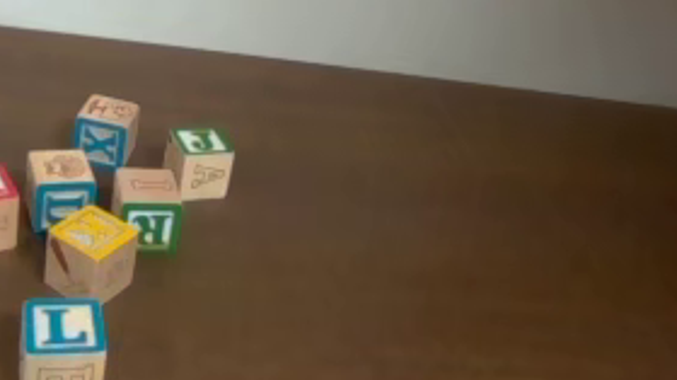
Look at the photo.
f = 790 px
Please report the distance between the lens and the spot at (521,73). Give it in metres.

0.723 m

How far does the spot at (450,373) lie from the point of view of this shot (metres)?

0.378 m

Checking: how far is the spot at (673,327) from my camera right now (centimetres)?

45.9 cm

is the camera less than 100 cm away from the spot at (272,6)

yes

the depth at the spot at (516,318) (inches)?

16.9 in

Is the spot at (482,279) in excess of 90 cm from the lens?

no

